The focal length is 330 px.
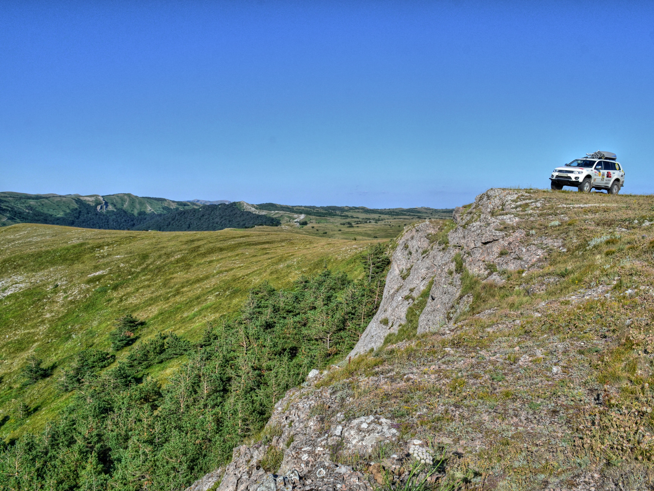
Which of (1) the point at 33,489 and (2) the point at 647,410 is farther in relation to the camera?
(1) the point at 33,489

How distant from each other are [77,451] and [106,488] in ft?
16.1

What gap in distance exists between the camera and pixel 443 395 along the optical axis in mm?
11286

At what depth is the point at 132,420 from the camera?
3361 cm

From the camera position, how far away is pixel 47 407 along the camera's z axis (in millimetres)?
48745

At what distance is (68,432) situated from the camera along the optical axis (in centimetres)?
3601

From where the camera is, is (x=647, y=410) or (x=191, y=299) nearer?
(x=647, y=410)

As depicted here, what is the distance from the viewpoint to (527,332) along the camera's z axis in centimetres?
1448

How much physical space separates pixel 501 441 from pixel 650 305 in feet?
30.7

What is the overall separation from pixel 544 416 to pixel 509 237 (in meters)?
18.8

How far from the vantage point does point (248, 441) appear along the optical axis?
1465 cm

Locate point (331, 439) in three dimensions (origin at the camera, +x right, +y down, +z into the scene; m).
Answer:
(0.16, 6.29, 10.58)

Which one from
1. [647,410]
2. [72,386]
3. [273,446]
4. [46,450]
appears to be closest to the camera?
[647,410]

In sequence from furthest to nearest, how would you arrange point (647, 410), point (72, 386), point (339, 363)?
point (72, 386), point (339, 363), point (647, 410)

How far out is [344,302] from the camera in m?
44.3

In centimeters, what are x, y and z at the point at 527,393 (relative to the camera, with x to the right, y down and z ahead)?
(662, 488, 1043)

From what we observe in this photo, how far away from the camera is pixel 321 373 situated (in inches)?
689

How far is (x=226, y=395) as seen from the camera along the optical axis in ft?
114

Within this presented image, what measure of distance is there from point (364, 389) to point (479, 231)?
20185mm

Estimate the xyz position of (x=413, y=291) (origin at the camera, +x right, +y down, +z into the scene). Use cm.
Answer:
(868, 463, 3204)

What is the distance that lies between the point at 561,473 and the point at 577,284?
12803 millimetres

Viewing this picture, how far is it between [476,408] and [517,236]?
18757mm

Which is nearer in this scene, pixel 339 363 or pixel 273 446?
pixel 273 446
